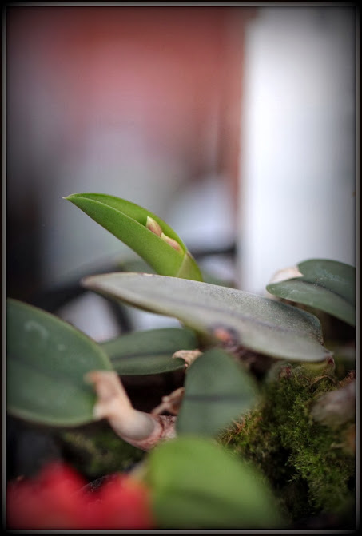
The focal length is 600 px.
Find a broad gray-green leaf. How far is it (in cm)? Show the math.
Pixel: (221, 311)
Edge pixels: (85, 278), (329, 352)
Size in the image = √((329 - 85)² + (352 - 278)²) = 255 px
True size ≈ 6.7 cm
Depth = focal length × true size / size in the image = 600 × 6.7 / 255 = 15.8 cm
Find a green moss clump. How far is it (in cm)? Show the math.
Pixel: (297, 443)
Edge pixels: (272, 371), (323, 514)
Size in the image = √((323 - 272)² + (514 - 371)²) = 152 px
True size ≈ 4.4 cm
Depth = focal length × true size / size in the image = 600 × 4.4 / 152 = 17.4 cm
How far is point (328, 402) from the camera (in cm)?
16.8
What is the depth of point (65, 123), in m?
0.241
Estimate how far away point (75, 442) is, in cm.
19.0
